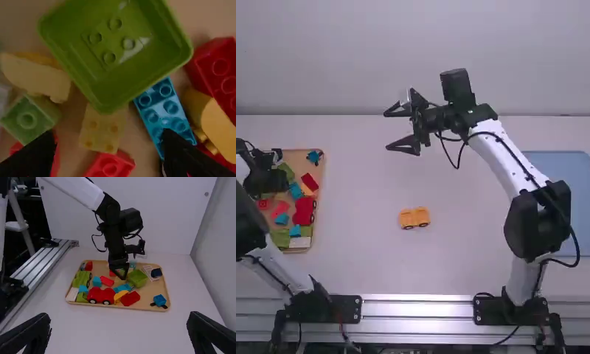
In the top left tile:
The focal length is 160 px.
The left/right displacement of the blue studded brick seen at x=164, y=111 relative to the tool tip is 43 mm to the right.
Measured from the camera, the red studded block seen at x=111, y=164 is 142 mm away.
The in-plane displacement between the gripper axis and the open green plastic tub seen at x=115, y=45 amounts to 4 mm to the right and 45 mm up.
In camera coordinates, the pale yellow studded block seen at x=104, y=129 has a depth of 128 mm.
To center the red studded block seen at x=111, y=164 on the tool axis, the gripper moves 2 mm to the right and 58 mm down.
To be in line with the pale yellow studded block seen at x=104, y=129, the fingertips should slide 3 mm to the left.
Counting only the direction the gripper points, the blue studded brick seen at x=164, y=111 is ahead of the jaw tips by 31 mm.
